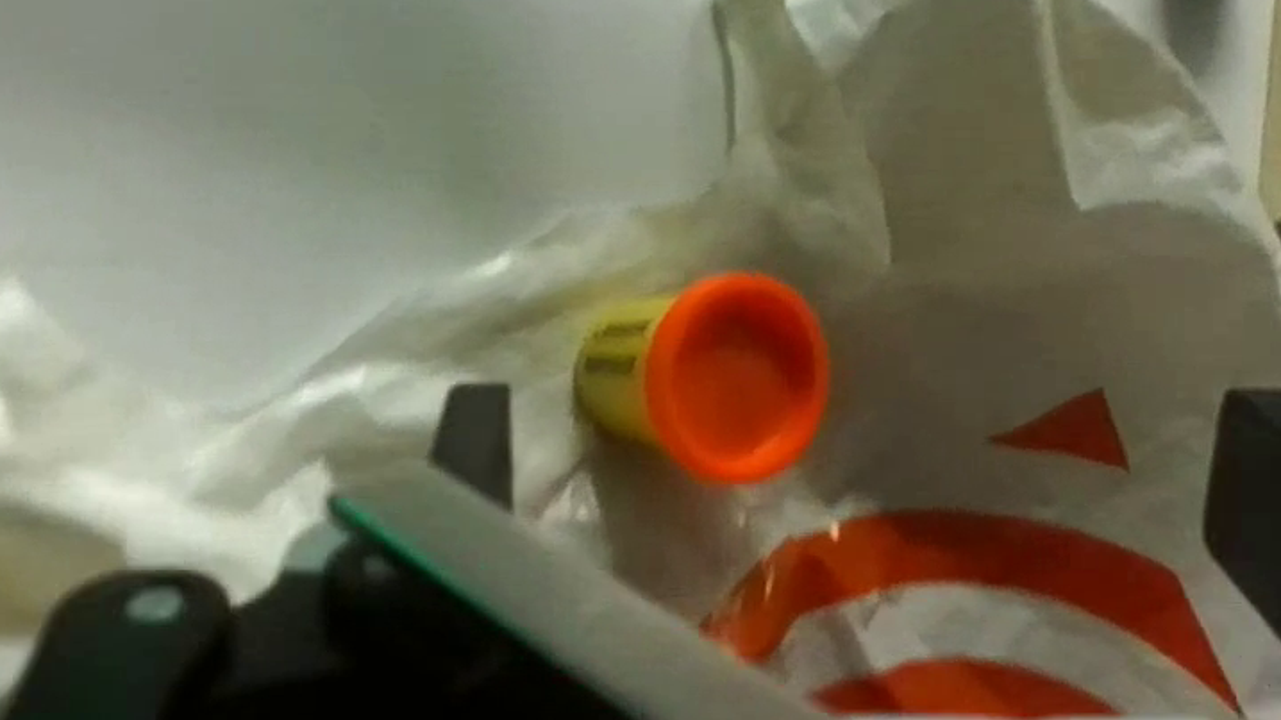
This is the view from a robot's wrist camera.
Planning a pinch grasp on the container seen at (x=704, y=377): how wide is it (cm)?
6.2 cm
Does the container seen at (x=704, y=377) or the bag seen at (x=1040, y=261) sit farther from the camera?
The bag is the more distant one.
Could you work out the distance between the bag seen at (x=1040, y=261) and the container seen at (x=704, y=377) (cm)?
About 11.4 cm apart.
